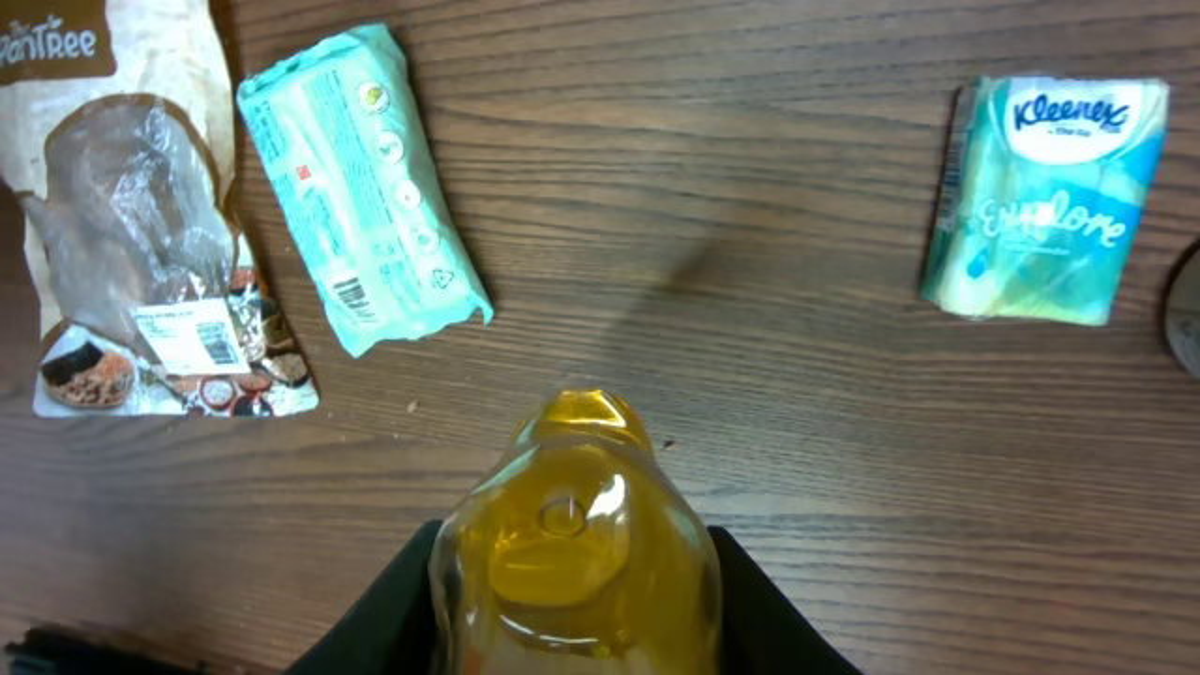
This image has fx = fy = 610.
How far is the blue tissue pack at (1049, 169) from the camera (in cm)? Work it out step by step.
Real span ~ 7.3 cm
Edges: (1022, 318), (1066, 80)
Apparent span = sqrt((1066 - 1022)**2 + (318 - 80)**2) = 242 px
Depth = focal length * real span / apparent span = 610 * 7.3 / 242 = 18.4 cm
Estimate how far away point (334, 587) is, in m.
0.359
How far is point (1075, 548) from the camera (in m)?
0.243
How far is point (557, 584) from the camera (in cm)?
7.2
